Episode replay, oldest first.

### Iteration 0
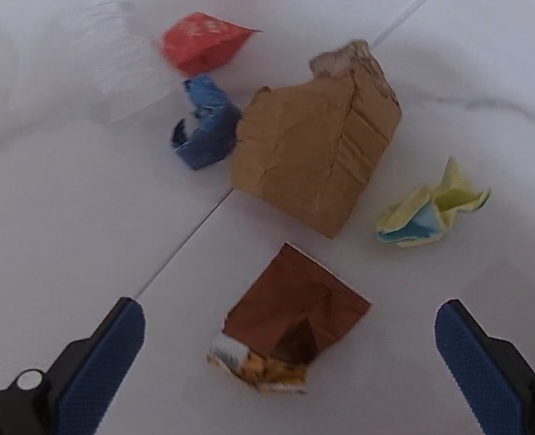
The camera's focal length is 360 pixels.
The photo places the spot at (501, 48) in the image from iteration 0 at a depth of 21.6 centimetres.

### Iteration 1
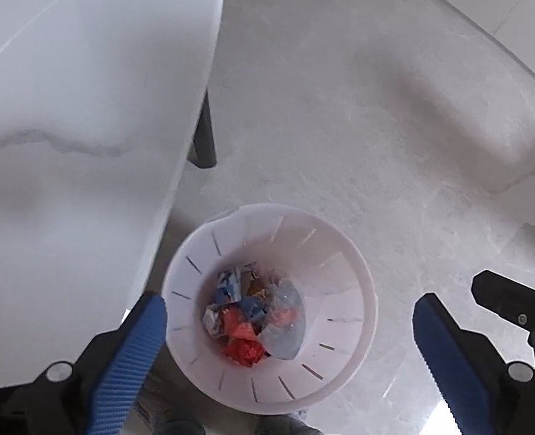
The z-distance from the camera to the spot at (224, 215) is 40.6 centimetres.
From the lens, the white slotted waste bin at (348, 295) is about 44.9 centimetres away.
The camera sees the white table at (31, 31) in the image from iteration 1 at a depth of 20.5 centimetres.

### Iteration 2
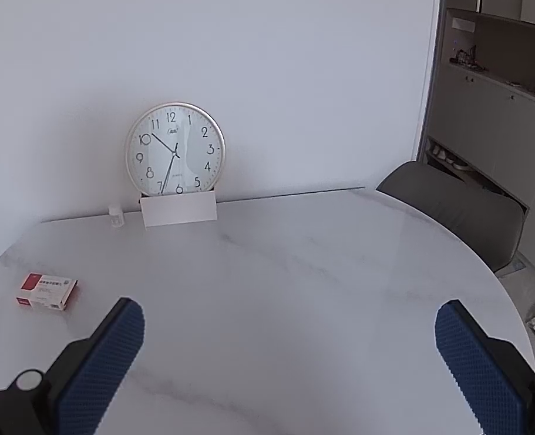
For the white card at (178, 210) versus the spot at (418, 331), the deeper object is the white card at (178, 210).
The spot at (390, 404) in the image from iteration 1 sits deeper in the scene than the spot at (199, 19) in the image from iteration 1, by 63.8 centimetres.
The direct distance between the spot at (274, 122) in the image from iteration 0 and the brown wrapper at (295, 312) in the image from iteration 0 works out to 8.3 centimetres.
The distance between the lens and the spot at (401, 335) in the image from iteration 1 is 92.0 centimetres.
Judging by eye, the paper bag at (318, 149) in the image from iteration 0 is 14.5 centimetres from the camera.
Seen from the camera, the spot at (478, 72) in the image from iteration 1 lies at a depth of 125.8 centimetres.
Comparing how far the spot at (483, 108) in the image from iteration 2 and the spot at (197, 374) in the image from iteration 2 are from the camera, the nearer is the spot at (197, 374) in the image from iteration 2.
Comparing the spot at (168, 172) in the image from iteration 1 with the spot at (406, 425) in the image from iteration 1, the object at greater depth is the spot at (406, 425) in the image from iteration 1.
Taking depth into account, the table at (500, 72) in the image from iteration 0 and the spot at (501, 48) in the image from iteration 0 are 3.3 centimetres apart.
